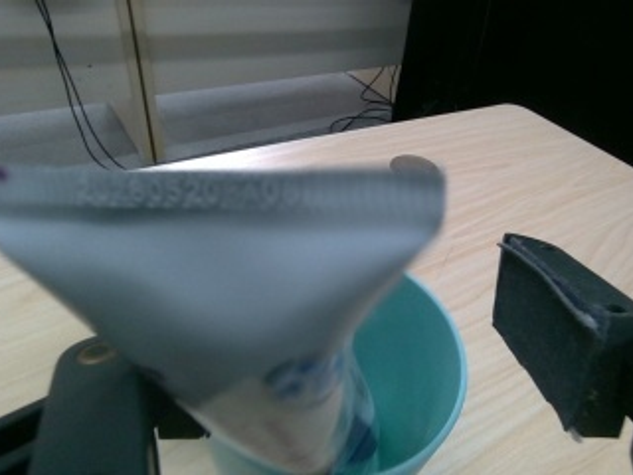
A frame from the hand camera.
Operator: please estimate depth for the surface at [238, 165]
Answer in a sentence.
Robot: Measured from the camera, the surface at [238, 165] is 0.4 meters away.
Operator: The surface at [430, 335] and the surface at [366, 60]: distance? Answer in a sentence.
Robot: Taking depth into account, the surface at [430, 335] and the surface at [366, 60] are 1.6 meters apart.
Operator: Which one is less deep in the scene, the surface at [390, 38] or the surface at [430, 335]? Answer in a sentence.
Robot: Measured from the camera, the closer of the surface at [390, 38] and the surface at [430, 335] is the surface at [430, 335].
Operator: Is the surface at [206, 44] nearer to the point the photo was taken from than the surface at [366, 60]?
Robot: yes
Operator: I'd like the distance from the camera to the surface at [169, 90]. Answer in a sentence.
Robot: The camera's distance to the surface at [169, 90] comes out to 1.3 meters.
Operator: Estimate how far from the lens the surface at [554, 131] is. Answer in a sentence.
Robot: From the lens, the surface at [554, 131] is about 0.5 meters away.
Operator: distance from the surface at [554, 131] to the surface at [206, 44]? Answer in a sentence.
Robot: The distance from the surface at [554, 131] to the surface at [206, 44] is 1.1 meters.
